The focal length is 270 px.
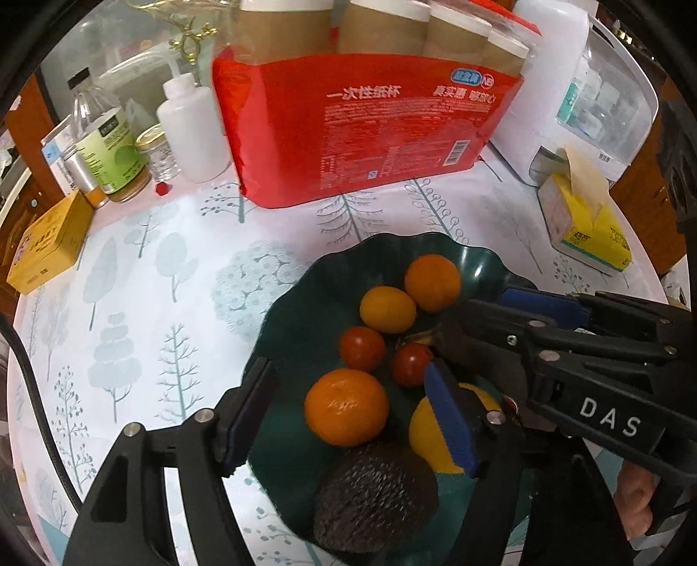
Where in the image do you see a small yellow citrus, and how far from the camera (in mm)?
[387, 308], 165 mm

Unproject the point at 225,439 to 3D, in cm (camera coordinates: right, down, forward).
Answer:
(-3.5, 4.2, 6.4)

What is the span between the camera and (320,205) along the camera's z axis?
242mm

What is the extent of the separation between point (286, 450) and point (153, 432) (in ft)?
0.287

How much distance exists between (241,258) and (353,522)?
0.666 feet

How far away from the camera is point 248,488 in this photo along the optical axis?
0.134 metres

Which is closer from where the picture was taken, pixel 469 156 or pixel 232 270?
pixel 232 270

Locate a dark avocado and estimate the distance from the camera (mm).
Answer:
(375, 501), 91 mm

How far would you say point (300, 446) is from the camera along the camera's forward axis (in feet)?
0.456

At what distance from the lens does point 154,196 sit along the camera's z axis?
24.9 cm

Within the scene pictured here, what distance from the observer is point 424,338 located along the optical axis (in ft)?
0.549

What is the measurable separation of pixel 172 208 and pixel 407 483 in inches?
12.43

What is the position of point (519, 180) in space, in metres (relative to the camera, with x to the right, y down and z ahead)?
(0.242, -0.161, 0.293)

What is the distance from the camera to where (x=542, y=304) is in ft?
0.407

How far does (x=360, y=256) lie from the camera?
0.190 meters

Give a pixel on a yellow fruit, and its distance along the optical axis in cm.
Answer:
[429,439], 11.6 cm

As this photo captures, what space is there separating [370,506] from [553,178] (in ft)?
1.235

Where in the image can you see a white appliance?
(588, 87)

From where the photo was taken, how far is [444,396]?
0.089 meters

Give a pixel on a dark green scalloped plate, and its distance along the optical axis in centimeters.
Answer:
(296, 305), 17.1 centimeters

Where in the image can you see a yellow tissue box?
(583,226)

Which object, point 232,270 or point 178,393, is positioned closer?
point 178,393

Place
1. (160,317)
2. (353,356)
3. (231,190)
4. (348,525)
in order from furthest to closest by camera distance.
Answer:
(231,190) > (160,317) > (353,356) > (348,525)
